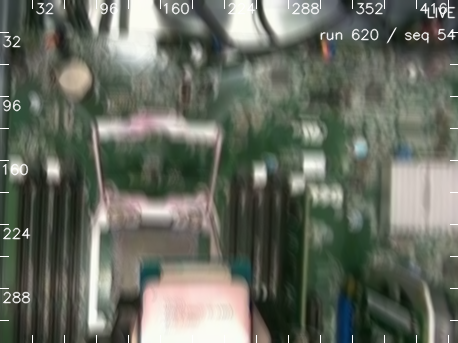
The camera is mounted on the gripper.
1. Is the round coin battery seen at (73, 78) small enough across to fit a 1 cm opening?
no
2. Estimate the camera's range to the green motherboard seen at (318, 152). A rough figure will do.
roughly 23 cm
